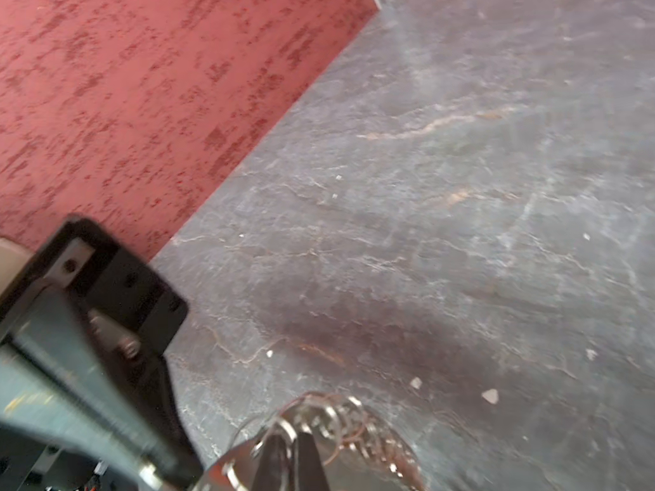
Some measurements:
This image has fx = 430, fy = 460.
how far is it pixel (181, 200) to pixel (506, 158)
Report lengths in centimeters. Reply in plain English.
Roughly 51.4 cm in a straight line.
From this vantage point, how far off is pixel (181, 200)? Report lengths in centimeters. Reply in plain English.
It's 70.4 cm away.
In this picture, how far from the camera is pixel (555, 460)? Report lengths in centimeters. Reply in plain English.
Roughly 24.5 cm from the viewpoint.
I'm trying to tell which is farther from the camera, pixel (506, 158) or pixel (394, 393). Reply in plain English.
That's pixel (506, 158).
